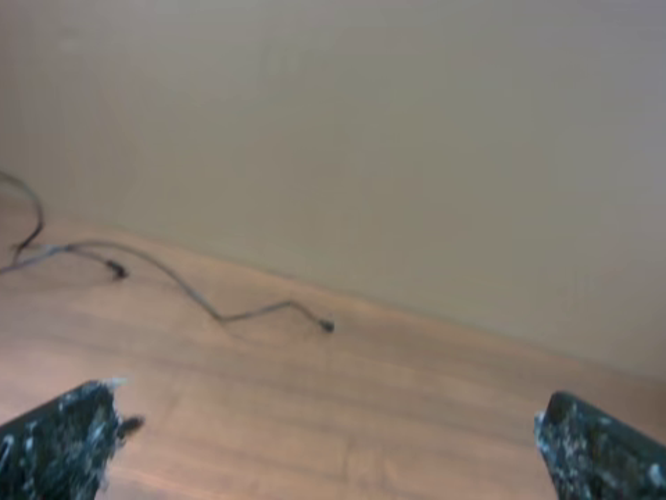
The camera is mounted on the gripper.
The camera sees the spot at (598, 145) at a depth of 59.6 cm.
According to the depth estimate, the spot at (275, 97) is 58.7 cm from the camera.
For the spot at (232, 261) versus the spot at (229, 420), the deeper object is the spot at (232, 261).
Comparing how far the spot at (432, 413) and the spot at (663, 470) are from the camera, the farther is the spot at (432, 413).
